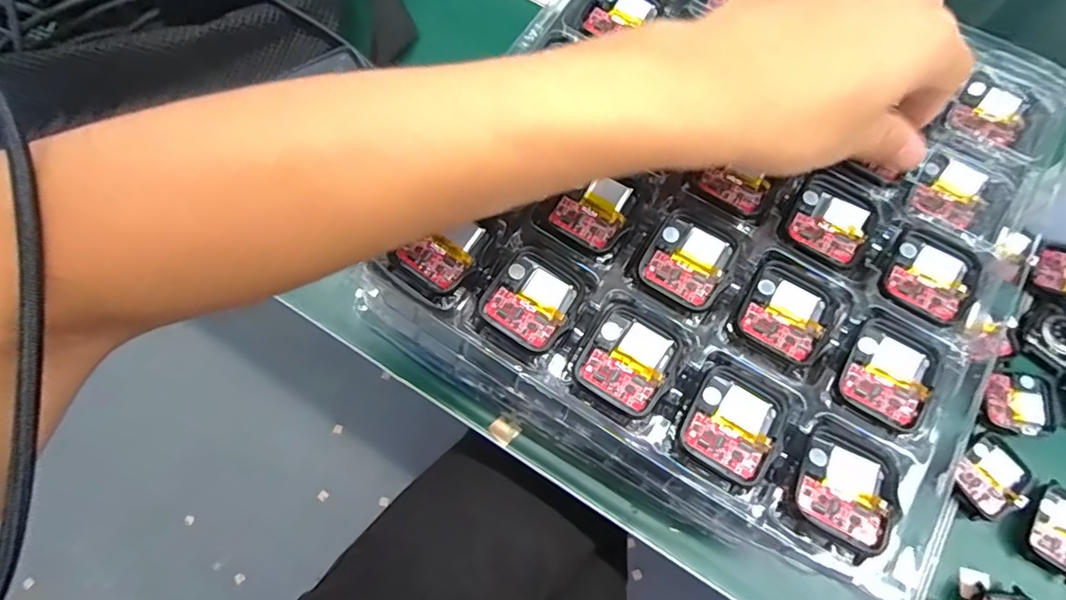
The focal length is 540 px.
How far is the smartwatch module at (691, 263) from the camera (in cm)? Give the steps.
Opposite edges: (653, 239), (725, 280)
Real span ≈ 3.8 cm
Apparent span = √((725 - 653)² + (280 - 239)²) = 83 px
Distance = focal length · real span / apparent span = 540 · 3.8 / 83 = 24.7 cm
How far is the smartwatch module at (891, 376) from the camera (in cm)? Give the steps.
Opposite edges: (850, 353), (929, 396)
Real span ≈ 3.9 cm
Apparent span = √((929 - 850)² + (396 - 353)²) = 90 px
Distance = focal length · real span / apparent span = 540 · 3.9 / 90 = 23.4 cm
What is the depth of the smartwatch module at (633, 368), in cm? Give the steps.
Opposite edges: (652, 324), (605, 400)
Real span ≈ 3.8 cm
Apparent span = √((652 - 605)² + (400 - 324)²) = 89 px
Distance = focal length · real span / apparent span = 540 · 3.8 / 89 = 23.1 cm
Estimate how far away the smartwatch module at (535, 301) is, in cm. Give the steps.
Opposite edges: (497, 276), (567, 324)
Real span ≈ 3.7 cm
Apparent span = √((567 - 497)² + (324 - 276)²) = 85 px
Distance = focal length · real span / apparent span = 540 · 3.7 / 85 = 23.5 cm
